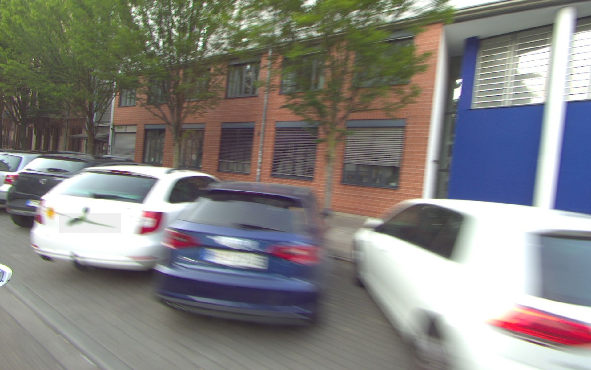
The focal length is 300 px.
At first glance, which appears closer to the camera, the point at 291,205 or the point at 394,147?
the point at 291,205

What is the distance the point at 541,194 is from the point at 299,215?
31.7 ft

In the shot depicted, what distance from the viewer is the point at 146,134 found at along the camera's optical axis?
795 inches

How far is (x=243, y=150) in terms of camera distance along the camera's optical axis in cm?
1549

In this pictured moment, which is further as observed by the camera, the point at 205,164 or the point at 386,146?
the point at 205,164

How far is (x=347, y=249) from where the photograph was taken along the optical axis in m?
6.75

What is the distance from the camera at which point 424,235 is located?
285cm

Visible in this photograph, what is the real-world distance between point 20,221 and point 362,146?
1036cm

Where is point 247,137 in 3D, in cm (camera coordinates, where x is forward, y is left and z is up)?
(1541, 253, 275)

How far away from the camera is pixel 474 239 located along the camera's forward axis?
2.10m

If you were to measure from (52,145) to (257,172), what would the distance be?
24185 millimetres

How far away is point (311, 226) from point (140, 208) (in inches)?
82.3

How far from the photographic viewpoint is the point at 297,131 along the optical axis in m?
16.1

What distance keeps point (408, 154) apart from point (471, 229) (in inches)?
370

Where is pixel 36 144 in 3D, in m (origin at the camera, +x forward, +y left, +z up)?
(29.68, 25.40, 4.57)

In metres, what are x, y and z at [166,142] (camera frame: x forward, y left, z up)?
(18.79, 8.08, 3.00)

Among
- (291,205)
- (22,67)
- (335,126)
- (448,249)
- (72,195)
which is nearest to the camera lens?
(448,249)

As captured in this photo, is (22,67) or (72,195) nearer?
(72,195)

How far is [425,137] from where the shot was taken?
424 inches

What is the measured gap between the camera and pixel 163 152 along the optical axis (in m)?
22.0

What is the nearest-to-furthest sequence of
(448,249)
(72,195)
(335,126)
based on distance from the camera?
(448,249) → (72,195) → (335,126)

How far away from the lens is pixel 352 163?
1224 cm

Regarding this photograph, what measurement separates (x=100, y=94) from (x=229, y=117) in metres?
6.92
